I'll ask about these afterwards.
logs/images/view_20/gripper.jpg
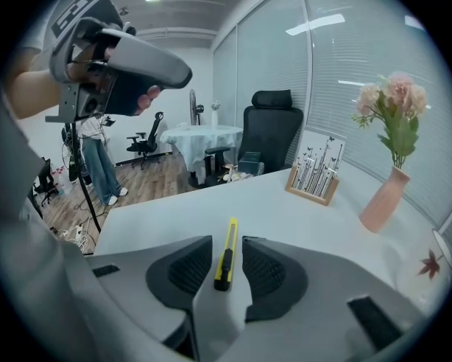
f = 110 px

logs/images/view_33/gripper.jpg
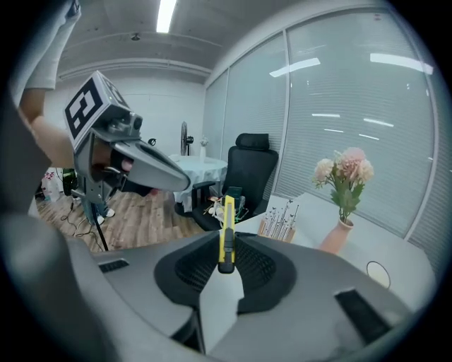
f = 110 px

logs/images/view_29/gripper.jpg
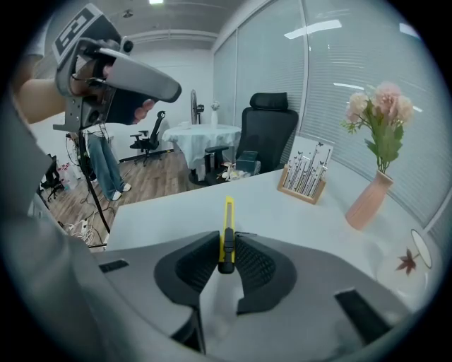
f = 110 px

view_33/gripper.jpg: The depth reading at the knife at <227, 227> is 12.3 centimeters.
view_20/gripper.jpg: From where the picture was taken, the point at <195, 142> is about 93.3 centimeters away.
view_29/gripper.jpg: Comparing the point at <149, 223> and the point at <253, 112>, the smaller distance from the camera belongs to the point at <149, 223>.
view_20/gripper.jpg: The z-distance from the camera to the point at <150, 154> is 241.7 centimeters.
